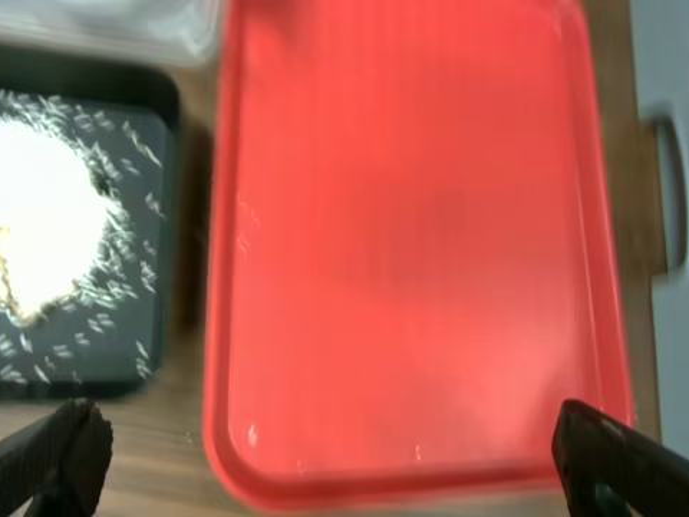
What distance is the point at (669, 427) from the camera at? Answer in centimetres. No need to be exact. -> 36
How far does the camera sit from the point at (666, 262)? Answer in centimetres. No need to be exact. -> 39
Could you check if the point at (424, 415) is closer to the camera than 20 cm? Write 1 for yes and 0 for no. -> 0
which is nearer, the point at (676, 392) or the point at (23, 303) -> point at (23, 303)
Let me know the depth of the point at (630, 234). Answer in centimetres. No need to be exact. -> 39
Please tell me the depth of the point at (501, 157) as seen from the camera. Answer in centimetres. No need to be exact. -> 36
